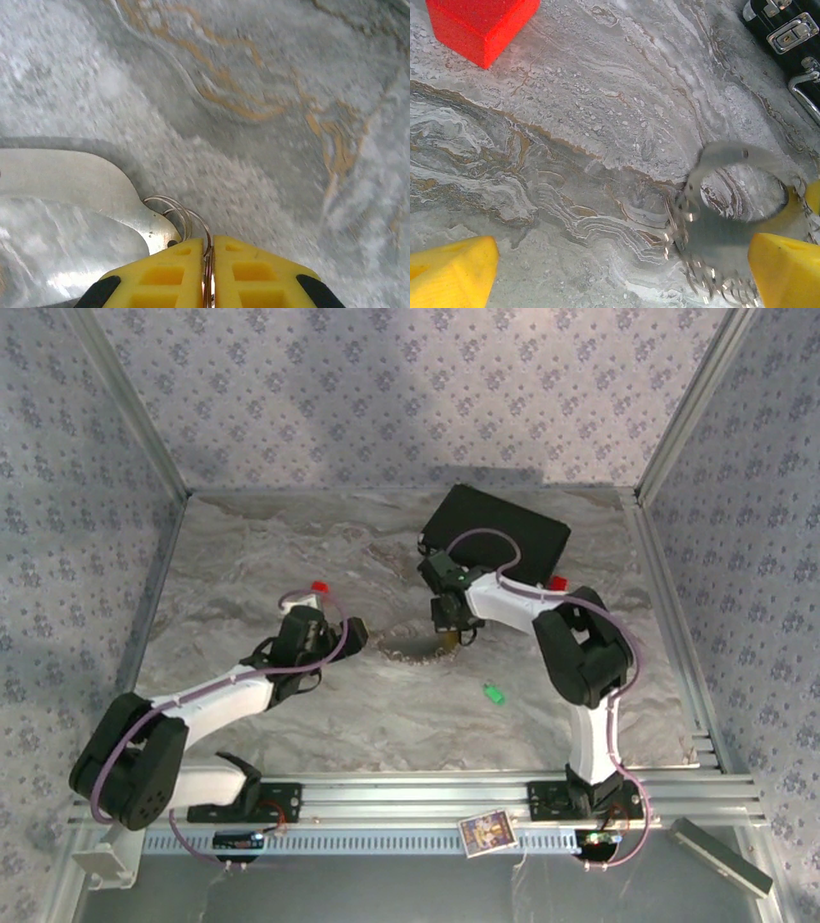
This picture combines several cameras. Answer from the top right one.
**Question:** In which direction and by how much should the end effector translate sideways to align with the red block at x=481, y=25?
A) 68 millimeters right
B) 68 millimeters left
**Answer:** B) 68 millimeters left

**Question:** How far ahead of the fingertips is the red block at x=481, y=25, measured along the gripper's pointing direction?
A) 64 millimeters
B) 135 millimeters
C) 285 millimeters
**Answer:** A) 64 millimeters

